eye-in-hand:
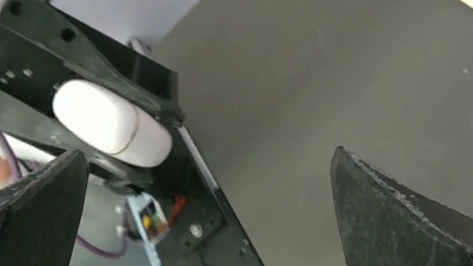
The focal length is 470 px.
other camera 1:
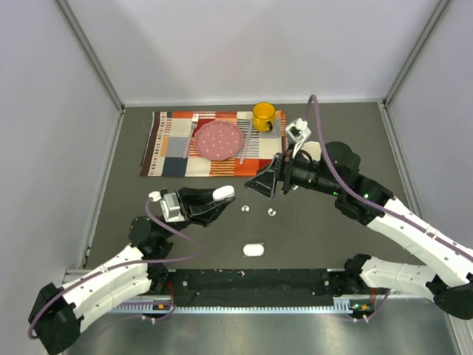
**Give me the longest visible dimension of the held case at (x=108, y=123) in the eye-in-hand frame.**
approximately 6 cm

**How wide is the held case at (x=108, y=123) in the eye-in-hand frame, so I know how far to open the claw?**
approximately 2 cm

